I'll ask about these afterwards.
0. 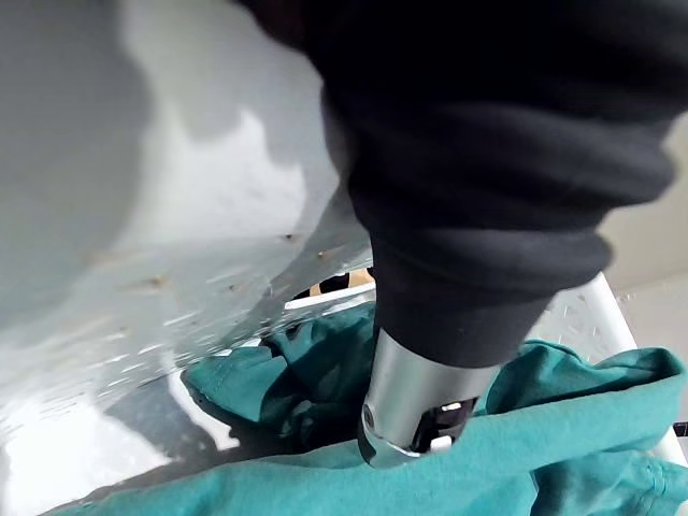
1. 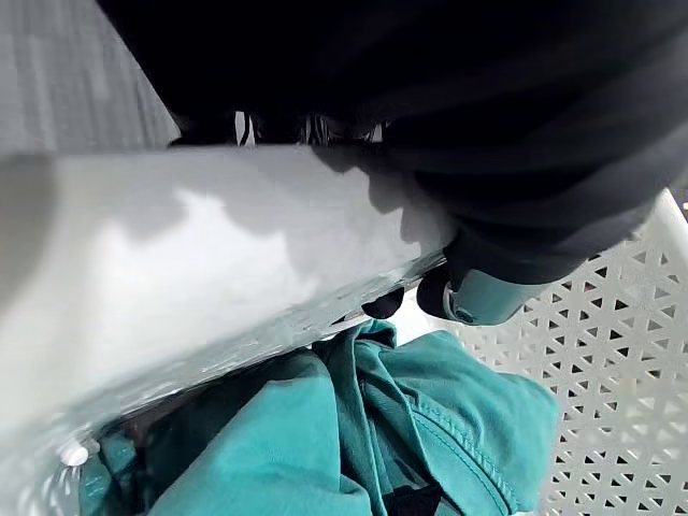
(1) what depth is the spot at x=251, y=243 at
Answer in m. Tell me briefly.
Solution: I'd say 0.055 m.
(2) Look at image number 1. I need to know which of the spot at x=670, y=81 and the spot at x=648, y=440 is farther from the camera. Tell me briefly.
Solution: The spot at x=648, y=440.
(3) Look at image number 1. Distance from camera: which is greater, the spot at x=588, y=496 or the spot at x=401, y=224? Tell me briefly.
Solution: The spot at x=588, y=496, I'd say.
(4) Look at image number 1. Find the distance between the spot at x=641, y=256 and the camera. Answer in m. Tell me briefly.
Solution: That's 0.190 m.
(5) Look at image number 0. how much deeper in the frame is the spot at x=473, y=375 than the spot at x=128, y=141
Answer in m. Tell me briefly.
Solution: Approximately 0.039 m.
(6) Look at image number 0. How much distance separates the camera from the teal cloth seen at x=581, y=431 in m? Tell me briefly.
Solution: Estimated at 0.136 m.
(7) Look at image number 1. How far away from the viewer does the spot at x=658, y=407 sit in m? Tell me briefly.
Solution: Approximately 0.191 m.
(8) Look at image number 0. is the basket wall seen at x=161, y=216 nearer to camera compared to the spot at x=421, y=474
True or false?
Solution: True.
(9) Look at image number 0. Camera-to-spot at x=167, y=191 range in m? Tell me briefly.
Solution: 0.045 m or so.
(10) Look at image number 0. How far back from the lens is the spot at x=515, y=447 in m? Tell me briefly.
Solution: The spot at x=515, y=447 sits about 0.132 m away.
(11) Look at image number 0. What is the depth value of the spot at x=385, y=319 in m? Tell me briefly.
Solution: 0.074 m or so.
